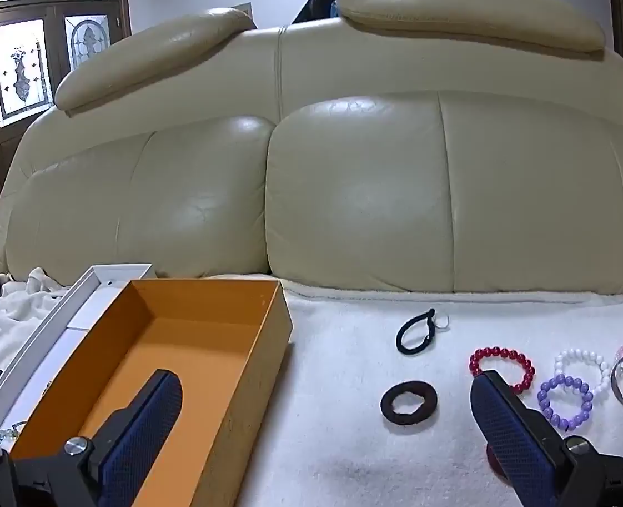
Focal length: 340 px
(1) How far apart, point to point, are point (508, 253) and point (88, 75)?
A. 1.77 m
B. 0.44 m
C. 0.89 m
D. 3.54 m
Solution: C
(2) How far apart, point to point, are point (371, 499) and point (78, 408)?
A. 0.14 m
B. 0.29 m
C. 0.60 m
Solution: B
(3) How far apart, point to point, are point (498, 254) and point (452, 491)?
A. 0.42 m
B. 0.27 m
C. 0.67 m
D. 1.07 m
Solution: B
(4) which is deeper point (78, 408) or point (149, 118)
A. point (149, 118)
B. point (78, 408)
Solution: A
